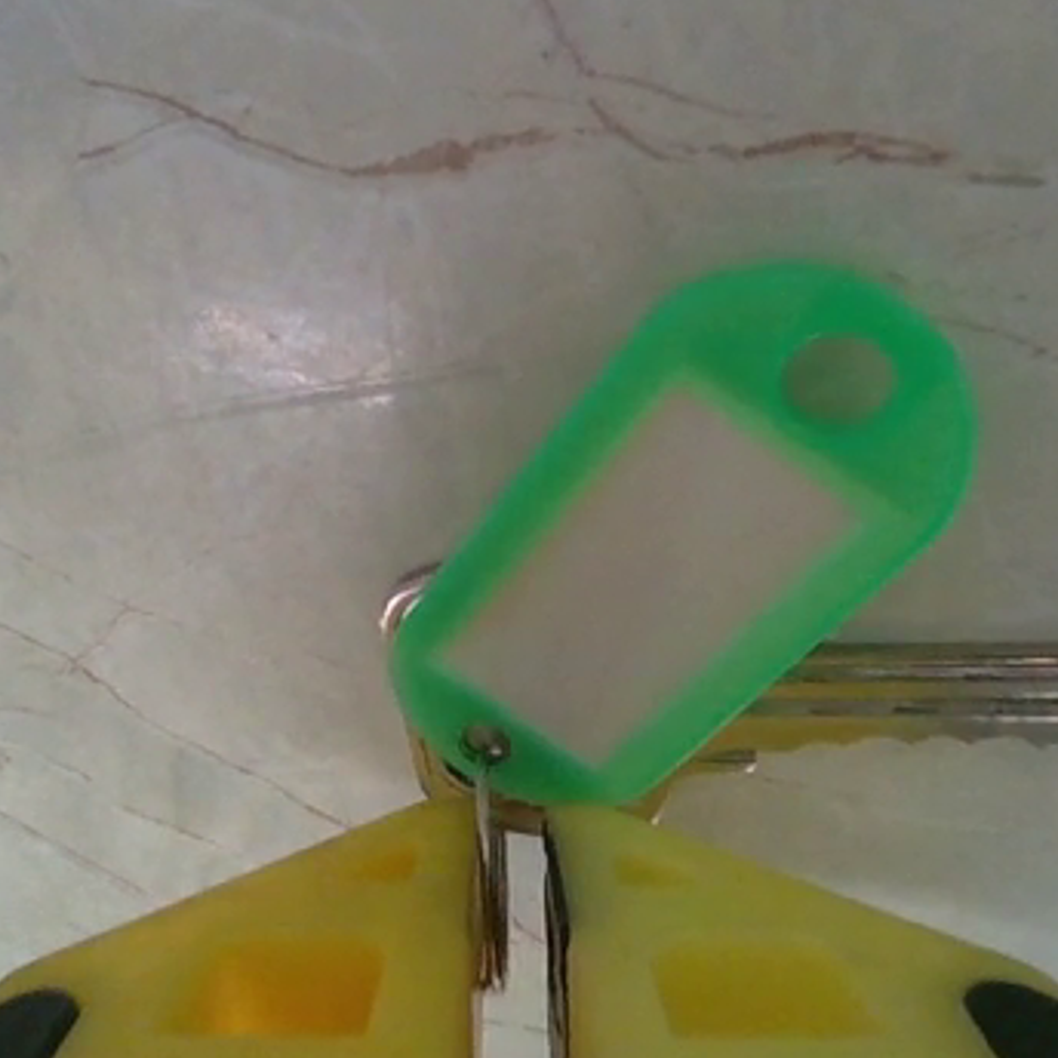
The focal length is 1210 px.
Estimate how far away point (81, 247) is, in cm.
8.3
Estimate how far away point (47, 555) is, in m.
0.098
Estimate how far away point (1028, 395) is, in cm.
7.2
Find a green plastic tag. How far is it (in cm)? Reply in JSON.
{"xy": [767, 450], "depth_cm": 7.2}
